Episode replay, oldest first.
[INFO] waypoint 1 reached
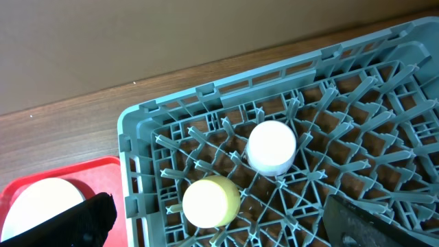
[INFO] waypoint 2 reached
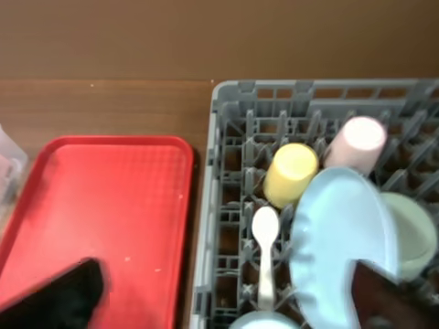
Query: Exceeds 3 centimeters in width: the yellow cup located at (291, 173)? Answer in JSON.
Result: {"result": true}
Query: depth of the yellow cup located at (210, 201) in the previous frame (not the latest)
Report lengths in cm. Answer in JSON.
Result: {"result_cm": 27.0}
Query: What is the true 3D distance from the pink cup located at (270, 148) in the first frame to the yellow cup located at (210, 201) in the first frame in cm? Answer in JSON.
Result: {"result_cm": 9.7}
